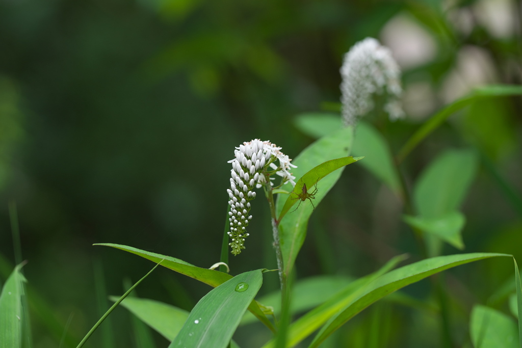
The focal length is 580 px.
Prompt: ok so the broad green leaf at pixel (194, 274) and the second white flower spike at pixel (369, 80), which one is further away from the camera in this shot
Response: It's the second white flower spike.

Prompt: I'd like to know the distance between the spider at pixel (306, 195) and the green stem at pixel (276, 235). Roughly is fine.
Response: The distance is about 3 cm.

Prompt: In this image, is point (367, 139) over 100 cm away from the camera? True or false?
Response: false

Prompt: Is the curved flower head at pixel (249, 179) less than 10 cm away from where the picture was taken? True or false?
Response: false

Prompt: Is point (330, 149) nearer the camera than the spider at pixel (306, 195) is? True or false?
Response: false

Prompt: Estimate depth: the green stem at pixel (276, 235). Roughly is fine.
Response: Its depth is about 30 cm.

